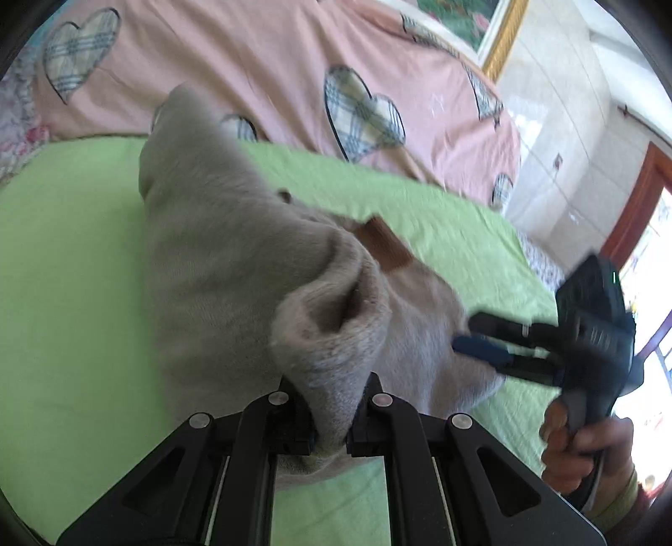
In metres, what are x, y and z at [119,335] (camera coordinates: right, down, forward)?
(-0.152, 0.038, 0.138)

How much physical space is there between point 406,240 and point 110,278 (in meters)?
0.409

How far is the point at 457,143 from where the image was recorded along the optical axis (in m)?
0.553

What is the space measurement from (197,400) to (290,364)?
0.086 m

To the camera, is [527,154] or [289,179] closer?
[289,179]

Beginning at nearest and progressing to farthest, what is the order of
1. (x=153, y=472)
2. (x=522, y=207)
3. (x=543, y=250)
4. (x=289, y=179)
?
(x=153, y=472)
(x=289, y=179)
(x=522, y=207)
(x=543, y=250)

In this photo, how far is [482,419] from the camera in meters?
0.202

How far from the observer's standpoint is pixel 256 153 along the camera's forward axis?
38.7 centimetres

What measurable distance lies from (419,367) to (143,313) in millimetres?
241

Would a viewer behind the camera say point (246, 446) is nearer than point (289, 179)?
Yes

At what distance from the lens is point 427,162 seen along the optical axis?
538 mm

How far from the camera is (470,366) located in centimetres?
23.6

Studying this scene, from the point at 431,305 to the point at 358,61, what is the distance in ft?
1.456

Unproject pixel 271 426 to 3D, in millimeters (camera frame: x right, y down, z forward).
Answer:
(-17, 42, 67)

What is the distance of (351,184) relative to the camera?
1.511 feet

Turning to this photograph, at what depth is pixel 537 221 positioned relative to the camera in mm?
1239

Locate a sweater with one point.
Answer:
(235, 260)

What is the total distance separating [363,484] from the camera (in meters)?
0.145
